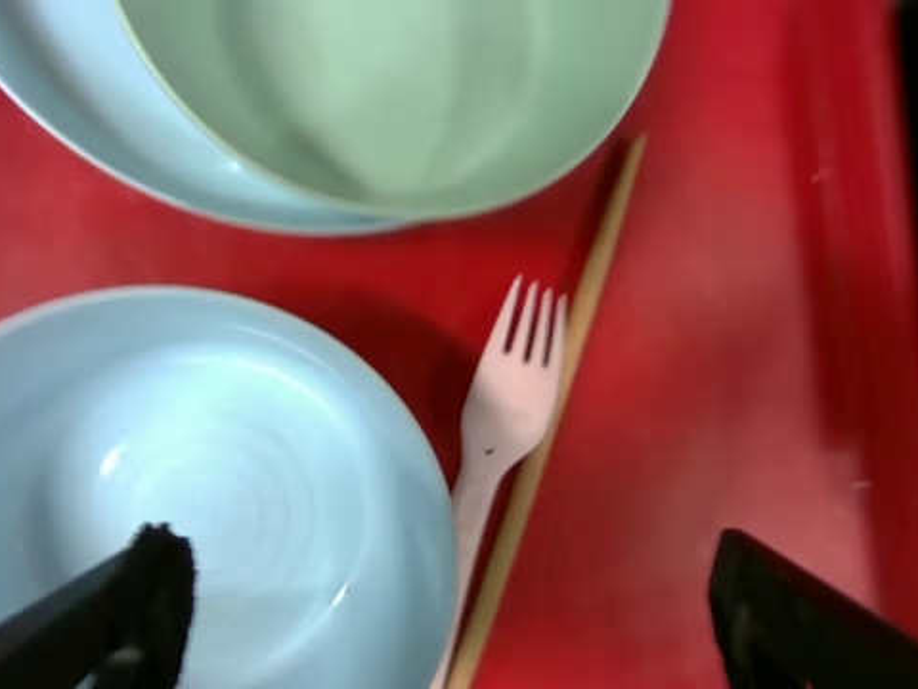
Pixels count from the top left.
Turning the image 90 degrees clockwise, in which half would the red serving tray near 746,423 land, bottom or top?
bottom
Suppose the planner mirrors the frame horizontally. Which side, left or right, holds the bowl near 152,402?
right
